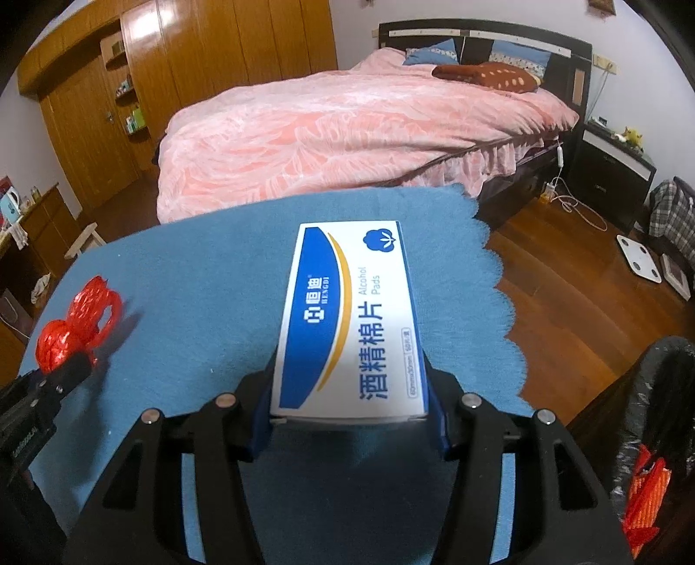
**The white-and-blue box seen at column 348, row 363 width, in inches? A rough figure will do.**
My estimate is 2 inches.

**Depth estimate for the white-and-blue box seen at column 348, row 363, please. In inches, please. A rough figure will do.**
Its depth is about 4 inches.

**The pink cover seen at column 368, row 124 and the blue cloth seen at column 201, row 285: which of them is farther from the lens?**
The pink cover is further.

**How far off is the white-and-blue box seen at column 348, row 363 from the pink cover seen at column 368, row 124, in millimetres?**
Just about 486 millimetres.

